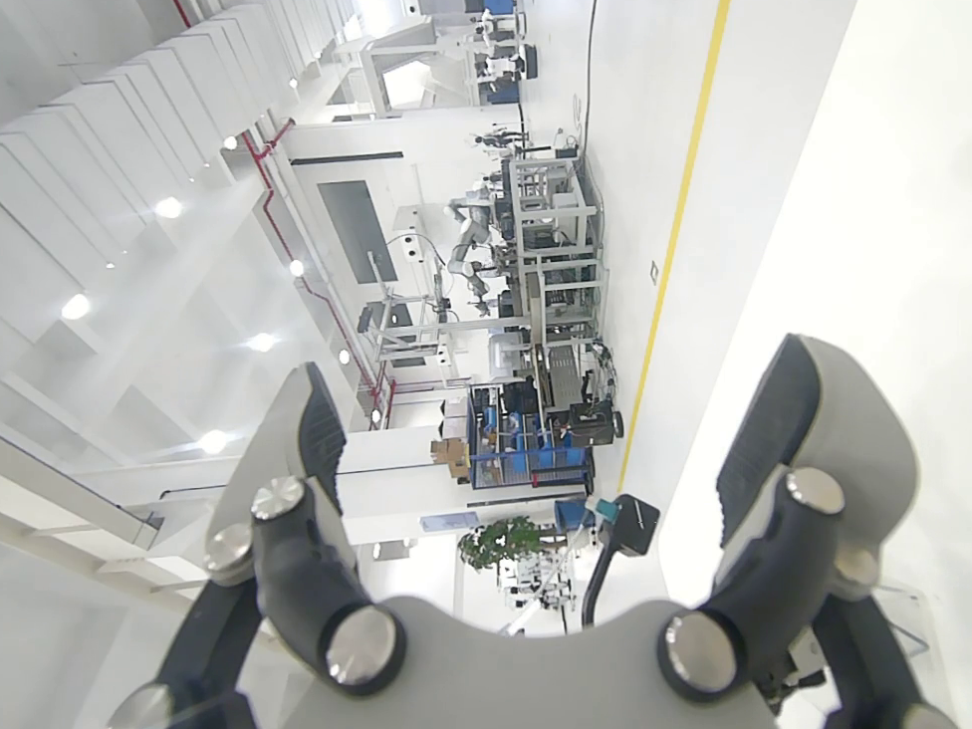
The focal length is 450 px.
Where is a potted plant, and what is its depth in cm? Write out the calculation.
Position in the image: (512, 537)
Opposite edges: (460, 554), (539, 529)
Span in the image = √((539 − 460)² + (554 − 529)²) = 83 px
Real span ≈ 113.4 cm
Distance from the camera = focal length × real span ÷ span in the image = 450 × 113.4 ÷ 83 = 614.8 cm
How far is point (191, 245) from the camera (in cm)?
433.7
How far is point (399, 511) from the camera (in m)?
5.589
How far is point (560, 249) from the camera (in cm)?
404.5
